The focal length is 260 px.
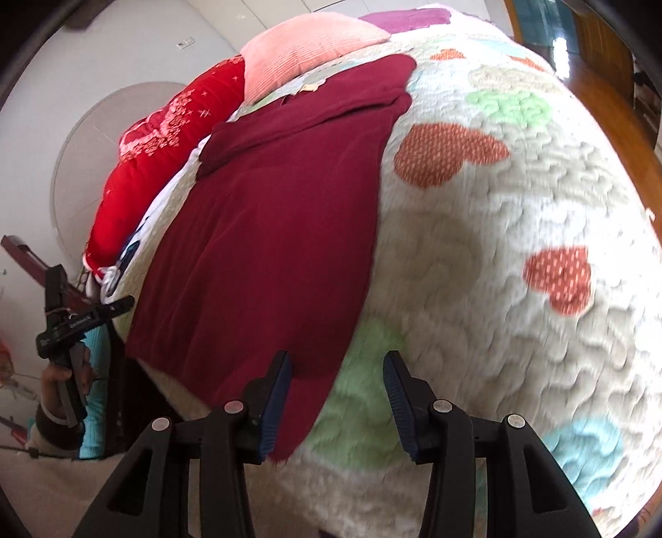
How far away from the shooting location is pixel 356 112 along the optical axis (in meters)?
0.236

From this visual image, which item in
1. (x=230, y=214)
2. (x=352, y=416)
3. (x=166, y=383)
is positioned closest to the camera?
(x=352, y=416)

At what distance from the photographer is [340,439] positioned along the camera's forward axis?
0.116m

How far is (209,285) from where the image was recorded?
0.198 m

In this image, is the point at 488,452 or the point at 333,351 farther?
the point at 333,351

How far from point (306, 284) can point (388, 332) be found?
0.062 meters

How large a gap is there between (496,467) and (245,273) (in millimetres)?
192

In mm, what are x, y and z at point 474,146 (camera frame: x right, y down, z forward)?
(110, -113, 151)

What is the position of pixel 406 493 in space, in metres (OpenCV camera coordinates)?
(0.035, 0.094, 0.089)

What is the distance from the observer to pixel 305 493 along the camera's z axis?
0.355ft

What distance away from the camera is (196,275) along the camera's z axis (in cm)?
20.4

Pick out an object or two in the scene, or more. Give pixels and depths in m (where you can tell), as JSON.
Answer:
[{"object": "heart-patterned quilt", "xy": [496, 206], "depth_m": 0.126}, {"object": "garment", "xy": [269, 231], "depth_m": 0.199}, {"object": "band", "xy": [306, 111]}, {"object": "pink pillow", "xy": [306, 46]}]

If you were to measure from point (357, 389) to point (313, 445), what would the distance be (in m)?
0.040

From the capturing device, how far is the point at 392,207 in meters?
0.162

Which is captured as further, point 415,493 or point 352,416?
point 352,416

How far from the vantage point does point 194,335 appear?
0.189 meters

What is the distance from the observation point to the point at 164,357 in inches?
8.22

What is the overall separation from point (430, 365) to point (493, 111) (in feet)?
0.765
